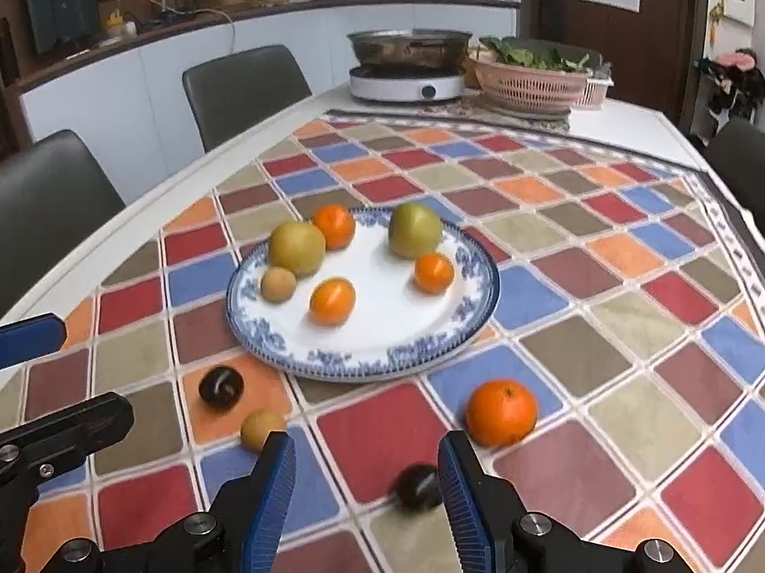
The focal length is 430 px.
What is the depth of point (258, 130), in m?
0.724
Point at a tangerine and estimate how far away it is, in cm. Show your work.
Position in the image: (501, 412)
Opposite edges: (464, 416), (537, 408)
Apparent span = √((537 − 464)² + (416 − 408)²) = 73 px
Physical span ≈ 4.1 cm
Distance from the camera = focal length × physical span ÷ apparent span = 430 × 4.1 ÷ 73 = 24.2 cm
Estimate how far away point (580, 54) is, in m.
1.041
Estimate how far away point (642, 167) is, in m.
0.544
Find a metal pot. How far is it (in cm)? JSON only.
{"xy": [427, 49], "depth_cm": 67.2}
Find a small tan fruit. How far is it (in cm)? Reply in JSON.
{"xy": [280, 283], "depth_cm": 32.8}
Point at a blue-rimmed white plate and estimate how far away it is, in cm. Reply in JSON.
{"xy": [400, 329], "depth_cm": 30.8}
